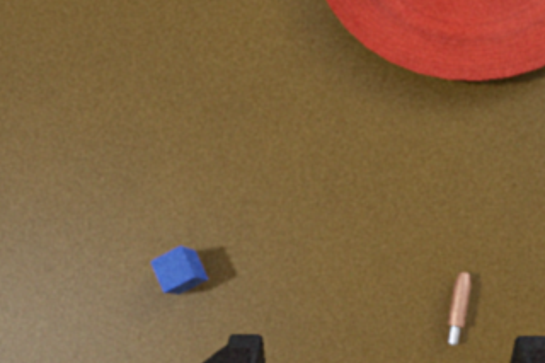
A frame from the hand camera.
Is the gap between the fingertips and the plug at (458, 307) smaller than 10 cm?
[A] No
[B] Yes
A
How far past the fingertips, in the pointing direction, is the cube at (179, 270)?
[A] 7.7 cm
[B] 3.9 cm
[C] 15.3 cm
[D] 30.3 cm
C
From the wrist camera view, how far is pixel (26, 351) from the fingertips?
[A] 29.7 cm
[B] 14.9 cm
A
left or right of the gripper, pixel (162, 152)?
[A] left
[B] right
A
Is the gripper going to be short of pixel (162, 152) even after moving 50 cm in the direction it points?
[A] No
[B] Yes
A
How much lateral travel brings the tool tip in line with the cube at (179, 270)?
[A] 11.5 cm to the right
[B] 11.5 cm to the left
B
